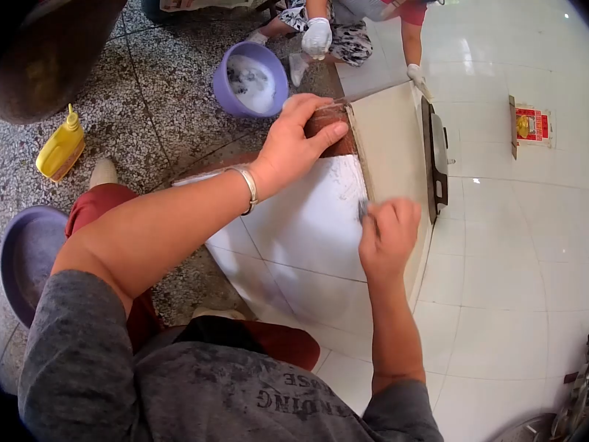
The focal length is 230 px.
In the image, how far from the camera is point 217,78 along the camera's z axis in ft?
2.293

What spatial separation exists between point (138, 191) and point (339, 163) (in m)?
0.615

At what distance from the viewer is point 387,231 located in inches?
10.10

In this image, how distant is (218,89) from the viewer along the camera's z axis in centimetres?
73.1

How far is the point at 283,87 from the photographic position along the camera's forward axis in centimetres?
89.3

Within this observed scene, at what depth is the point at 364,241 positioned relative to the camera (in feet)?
0.950

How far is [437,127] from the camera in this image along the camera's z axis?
33.63 inches

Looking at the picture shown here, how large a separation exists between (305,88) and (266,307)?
1229mm

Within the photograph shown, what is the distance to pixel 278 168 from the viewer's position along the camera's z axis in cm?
24.4

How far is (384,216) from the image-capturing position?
0.843 ft

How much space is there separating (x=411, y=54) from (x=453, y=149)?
3.016 feet

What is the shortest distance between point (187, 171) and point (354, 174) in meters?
0.645

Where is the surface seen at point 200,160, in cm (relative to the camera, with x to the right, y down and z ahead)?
(-35.0, -22.3, 77.3)

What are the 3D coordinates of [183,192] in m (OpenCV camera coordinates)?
(-0.106, -0.027, 0.197)

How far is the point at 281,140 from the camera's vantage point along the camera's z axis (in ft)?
0.798

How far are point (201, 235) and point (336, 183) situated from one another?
0.654 feet

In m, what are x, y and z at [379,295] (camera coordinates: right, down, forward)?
(0.119, 0.105, 0.290)

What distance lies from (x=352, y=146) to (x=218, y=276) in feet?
2.512
